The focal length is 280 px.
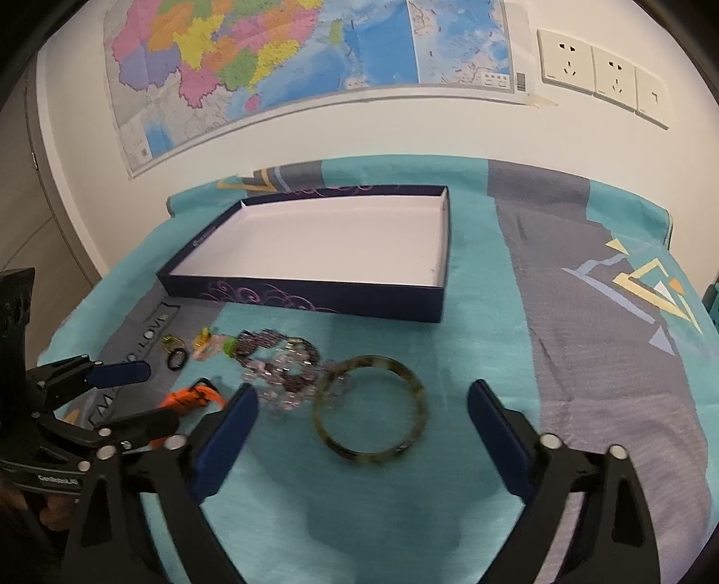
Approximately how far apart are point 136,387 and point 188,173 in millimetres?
524

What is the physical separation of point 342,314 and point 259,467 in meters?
0.12

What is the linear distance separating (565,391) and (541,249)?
0.16 metres

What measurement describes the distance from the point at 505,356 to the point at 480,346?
18 millimetres

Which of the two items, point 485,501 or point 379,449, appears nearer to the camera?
point 485,501

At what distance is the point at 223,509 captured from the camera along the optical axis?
0.11m

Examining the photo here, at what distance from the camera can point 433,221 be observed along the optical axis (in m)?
0.28

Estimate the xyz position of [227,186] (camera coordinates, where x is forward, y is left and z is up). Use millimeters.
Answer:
(459, 264, 245)

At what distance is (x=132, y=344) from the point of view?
8.52 inches

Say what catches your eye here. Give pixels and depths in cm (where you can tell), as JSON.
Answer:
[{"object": "box", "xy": [310, 303], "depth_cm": 20.4}, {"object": "mottled bangle", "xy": [369, 406]}]

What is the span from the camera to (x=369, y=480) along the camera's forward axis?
118 mm

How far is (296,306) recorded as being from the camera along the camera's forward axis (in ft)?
0.69

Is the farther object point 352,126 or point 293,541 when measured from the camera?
point 352,126

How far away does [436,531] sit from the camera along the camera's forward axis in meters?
0.09

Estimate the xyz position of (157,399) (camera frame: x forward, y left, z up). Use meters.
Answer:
(0.167, 0.162, -0.071)

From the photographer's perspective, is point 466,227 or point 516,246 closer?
point 516,246

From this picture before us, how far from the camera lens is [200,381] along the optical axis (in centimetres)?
15.8

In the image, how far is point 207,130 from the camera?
1.296 feet
